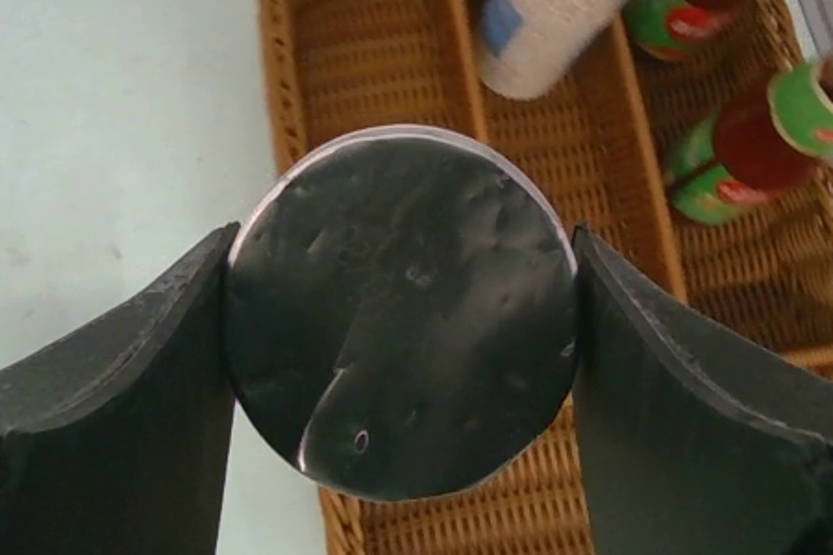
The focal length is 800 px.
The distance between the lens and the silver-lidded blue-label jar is 11.9 cm.
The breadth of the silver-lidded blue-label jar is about 5.3 cm.
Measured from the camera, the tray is 46.9 cm away.
